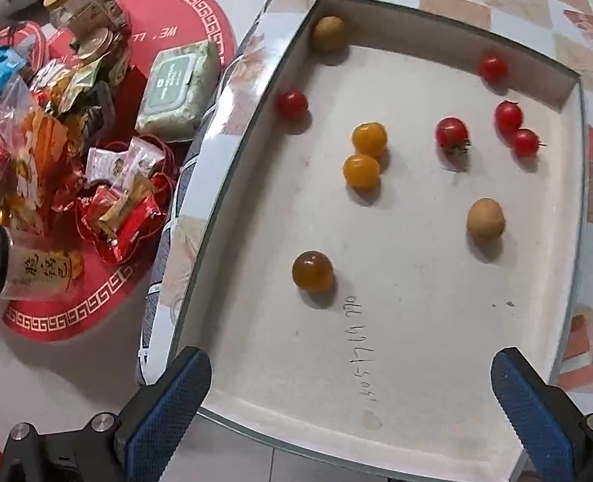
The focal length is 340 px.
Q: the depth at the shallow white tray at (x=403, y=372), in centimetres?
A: 18.0 centimetres.
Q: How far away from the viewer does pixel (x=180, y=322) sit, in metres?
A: 0.179 metres.
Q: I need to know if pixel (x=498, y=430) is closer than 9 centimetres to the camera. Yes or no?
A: No.
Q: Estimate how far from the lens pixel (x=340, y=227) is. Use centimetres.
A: 20.2 centimetres.
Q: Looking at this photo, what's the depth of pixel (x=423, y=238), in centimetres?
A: 19.2 centimetres.
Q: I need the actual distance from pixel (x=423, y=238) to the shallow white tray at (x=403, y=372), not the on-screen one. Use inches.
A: 3.1 inches.
